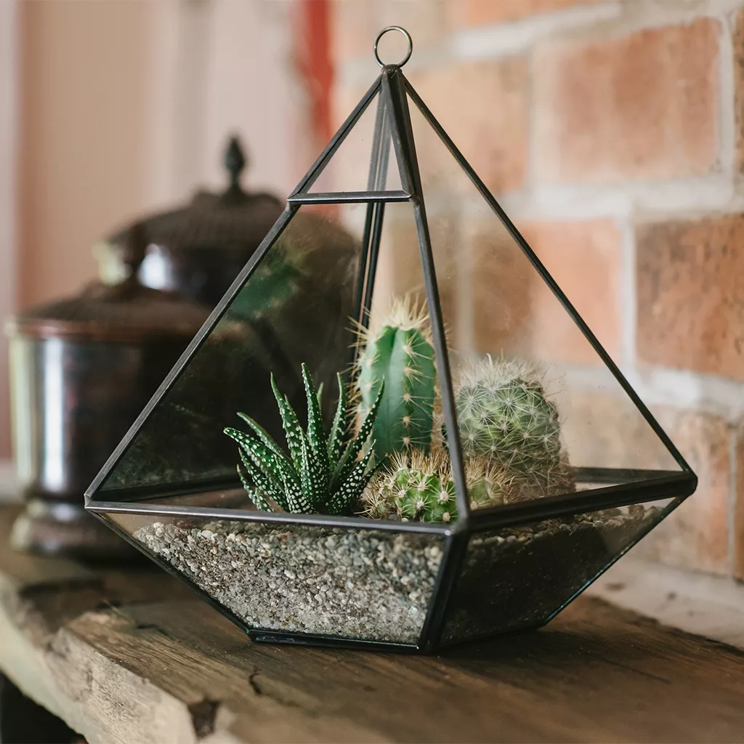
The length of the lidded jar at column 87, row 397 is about 7.5 inches.
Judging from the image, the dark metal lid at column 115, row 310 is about 4.4 inches long.
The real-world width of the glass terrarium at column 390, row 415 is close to 8.4 inches.
